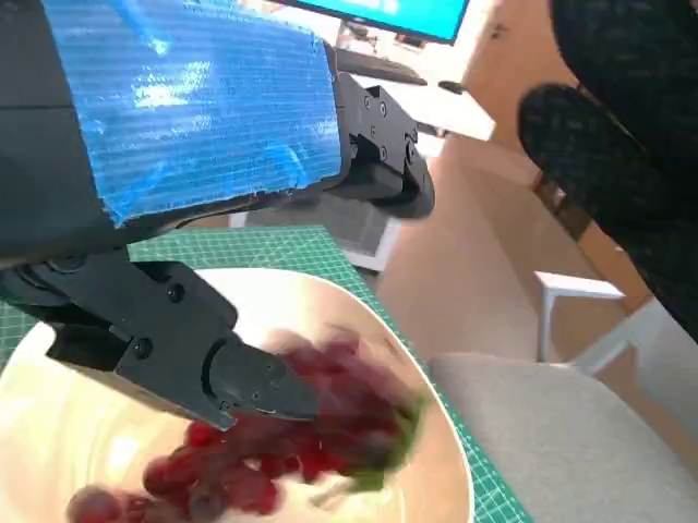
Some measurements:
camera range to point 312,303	33 cm.
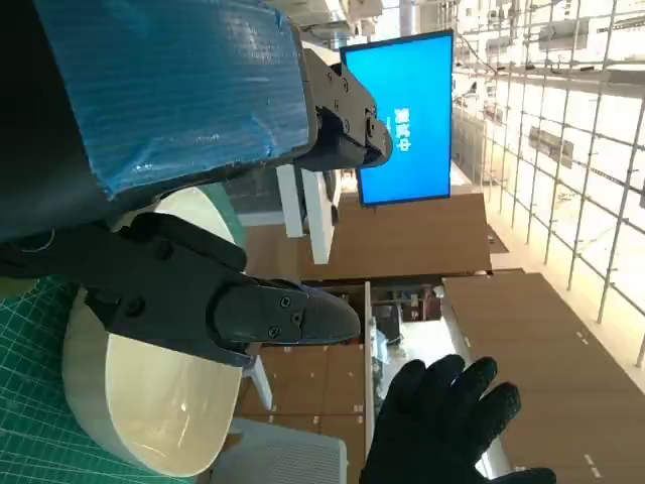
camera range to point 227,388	43 cm.
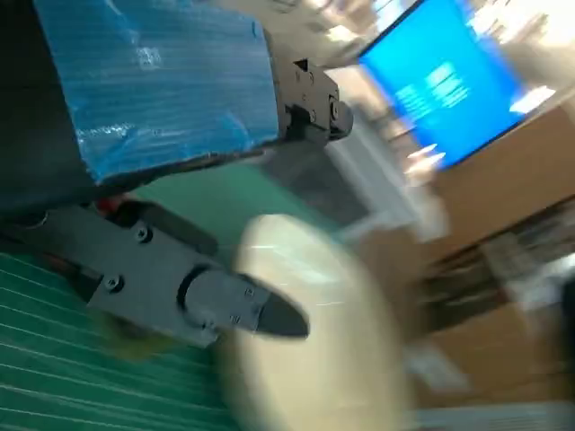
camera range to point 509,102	125 cm.
